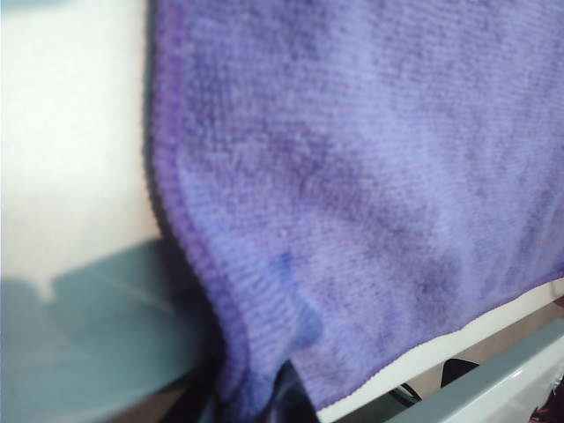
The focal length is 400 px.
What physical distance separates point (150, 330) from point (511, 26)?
0.445ft

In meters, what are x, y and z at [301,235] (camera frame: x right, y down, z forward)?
(0.003, 0.006, 0.102)

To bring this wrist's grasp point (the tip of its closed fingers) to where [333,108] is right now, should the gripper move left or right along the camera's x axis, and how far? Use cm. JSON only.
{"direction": "right", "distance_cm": 1.9}

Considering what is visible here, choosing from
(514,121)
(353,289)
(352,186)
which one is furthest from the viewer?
(514,121)

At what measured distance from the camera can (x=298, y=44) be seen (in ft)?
0.258

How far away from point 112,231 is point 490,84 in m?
0.122

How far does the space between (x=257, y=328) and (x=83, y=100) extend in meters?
0.057

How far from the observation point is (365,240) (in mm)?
118

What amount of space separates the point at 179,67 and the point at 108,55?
0.011 metres

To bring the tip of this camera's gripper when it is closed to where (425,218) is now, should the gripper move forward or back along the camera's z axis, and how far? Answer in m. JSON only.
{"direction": "forward", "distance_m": 0.029}

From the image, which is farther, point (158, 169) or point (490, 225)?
point (490, 225)

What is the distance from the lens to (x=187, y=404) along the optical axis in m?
0.079

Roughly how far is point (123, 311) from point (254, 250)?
3.0cm

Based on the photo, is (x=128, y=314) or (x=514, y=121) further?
(x=514, y=121)

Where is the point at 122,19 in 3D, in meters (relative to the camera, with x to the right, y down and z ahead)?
(-0.026, -0.030, 0.062)

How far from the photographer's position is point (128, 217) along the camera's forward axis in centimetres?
7.5

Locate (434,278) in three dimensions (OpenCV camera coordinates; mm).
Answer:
(53, 24, 147)

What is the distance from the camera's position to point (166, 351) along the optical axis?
93 millimetres

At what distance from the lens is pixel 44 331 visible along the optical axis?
7.3cm

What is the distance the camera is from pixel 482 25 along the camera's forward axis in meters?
0.116

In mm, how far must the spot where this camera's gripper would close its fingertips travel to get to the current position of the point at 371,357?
62

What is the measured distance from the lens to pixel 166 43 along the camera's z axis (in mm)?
67

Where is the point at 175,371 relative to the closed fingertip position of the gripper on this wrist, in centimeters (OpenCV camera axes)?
(-1.8, 0.0, 0.2)

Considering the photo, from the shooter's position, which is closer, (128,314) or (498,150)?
(128,314)

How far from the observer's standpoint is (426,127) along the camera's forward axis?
11.7 centimetres

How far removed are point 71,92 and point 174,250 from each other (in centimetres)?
3.5

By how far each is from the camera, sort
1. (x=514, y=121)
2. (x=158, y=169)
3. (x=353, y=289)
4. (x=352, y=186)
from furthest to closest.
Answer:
(x=514, y=121)
(x=353, y=289)
(x=352, y=186)
(x=158, y=169)
